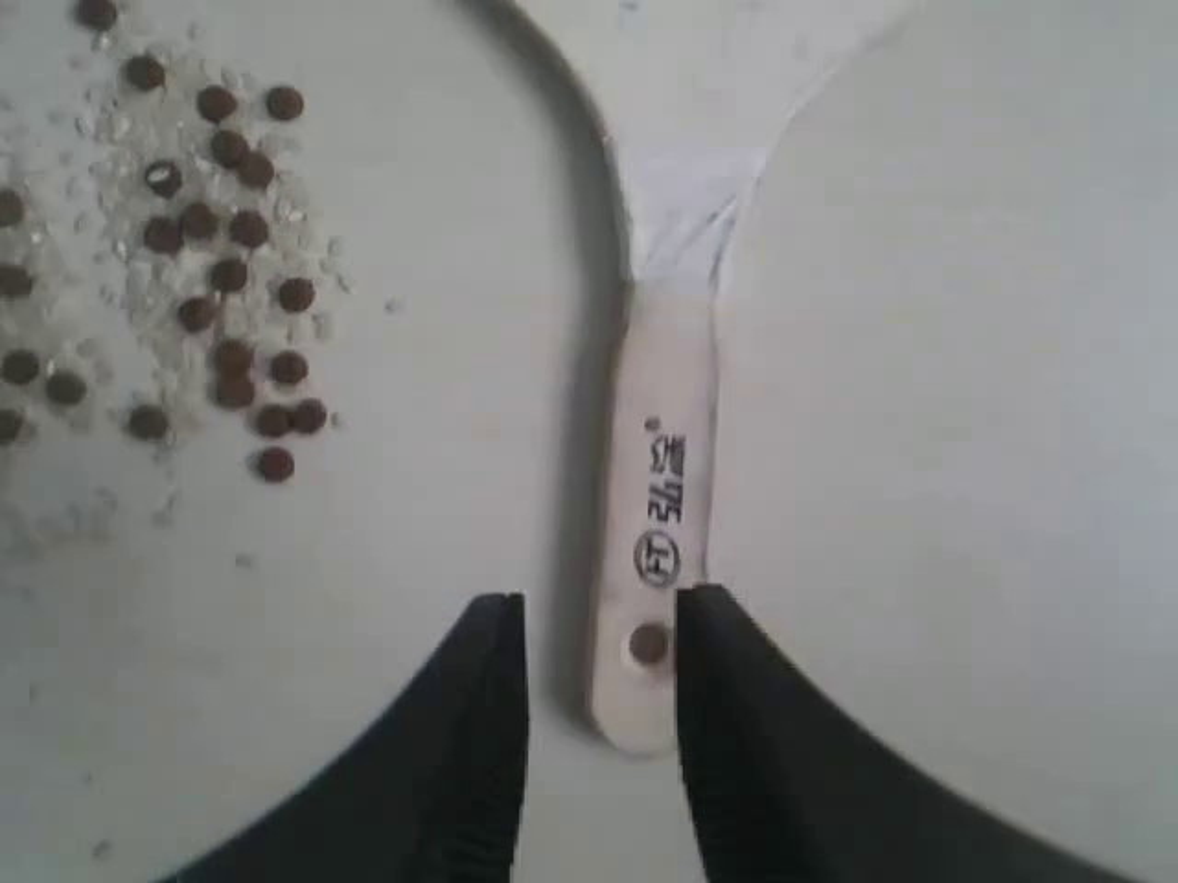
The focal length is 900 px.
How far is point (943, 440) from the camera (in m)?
0.213
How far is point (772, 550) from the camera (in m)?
0.213
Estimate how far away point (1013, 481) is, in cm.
21.4
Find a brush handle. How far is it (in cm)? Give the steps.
Pixel: (665, 381)
Opposite edges: (635, 752), (675, 278)
Apparent span = √((675 − 635)² + (752 − 278)²) = 476 px
Physical span ≈ 10.7 cm
Depth = focal length × physical span / apparent span = 900 × 10.7 / 476 = 20.2 cm
